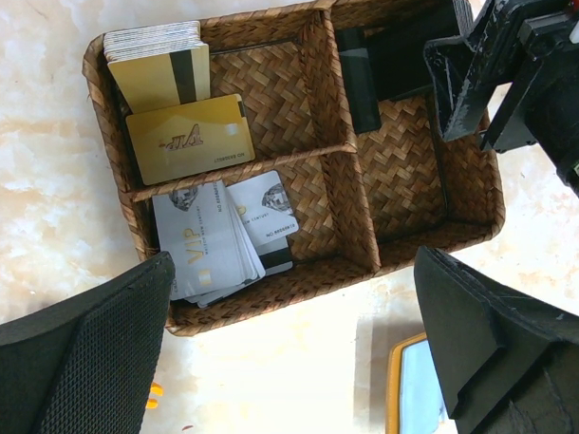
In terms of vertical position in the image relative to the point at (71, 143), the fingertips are further down.
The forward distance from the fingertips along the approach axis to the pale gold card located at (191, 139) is 0.165 metres.
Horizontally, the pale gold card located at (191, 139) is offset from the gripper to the left.
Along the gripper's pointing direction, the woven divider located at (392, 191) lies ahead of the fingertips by 0.169 metres.
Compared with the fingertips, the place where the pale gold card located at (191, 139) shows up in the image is higher.
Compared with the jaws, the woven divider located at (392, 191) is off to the right.
